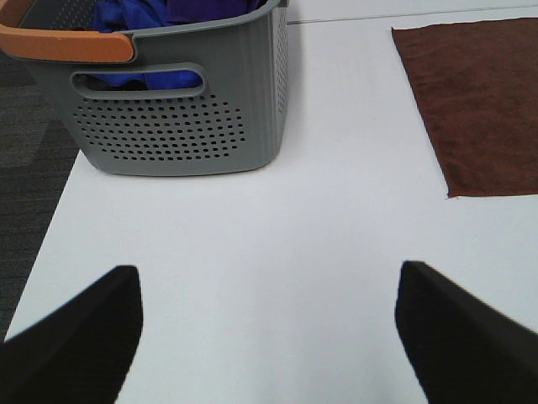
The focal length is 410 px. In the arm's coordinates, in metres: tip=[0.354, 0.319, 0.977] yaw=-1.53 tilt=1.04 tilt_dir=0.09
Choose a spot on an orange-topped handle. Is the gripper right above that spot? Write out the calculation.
Orange-topped handle: pixel (68, 43)
Spot straight below the gripper: below the image
Gap right in the image ≈ -0.163 m
Gap up in the image ≈ 0.246 m
Image right, in the arm's axes = (cos(yaw), sin(yaw)) = (cos(-1.53), sin(-1.53)) = (0.041, -0.999)
Image up, in the arm's axes = (-sin(yaw), cos(yaw)) = (0.999, 0.041)
Move = gap right * image right + gap up * image up = -0.163 * (0.041, -0.999) + 0.246 * (0.999, 0.041) = (0.239, 0.173) m
New position = tip + move = (0.354, 0.319) + (0.239, 0.173) = (0.593, 0.492) m
Distance to move = sqrt(0.239^2 + 0.173^2) = 0.295 m
Lined up (within 0.02 m)? 0.295 >= 0.02, so no
